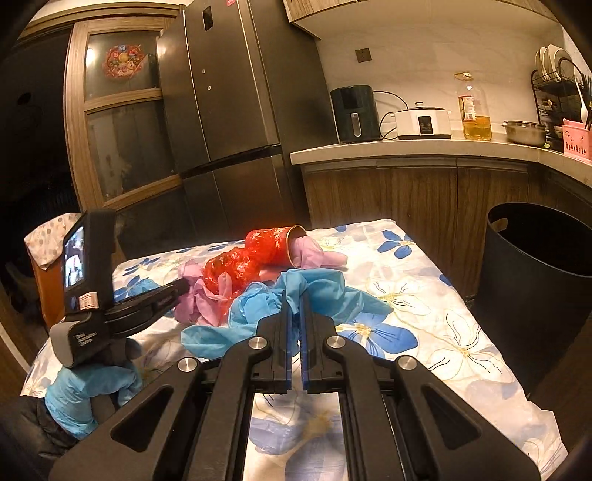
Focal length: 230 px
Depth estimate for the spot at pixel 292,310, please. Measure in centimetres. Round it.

11 centimetres.

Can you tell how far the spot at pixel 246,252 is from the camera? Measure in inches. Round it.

11 inches, roughly.

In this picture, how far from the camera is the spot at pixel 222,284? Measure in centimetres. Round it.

It's roughly 25 centimetres from the lens.

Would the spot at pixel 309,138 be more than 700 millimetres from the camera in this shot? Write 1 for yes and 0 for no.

1

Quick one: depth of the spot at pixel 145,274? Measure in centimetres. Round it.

Estimated at 42 centimetres.

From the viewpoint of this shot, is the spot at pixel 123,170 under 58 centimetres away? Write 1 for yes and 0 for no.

0

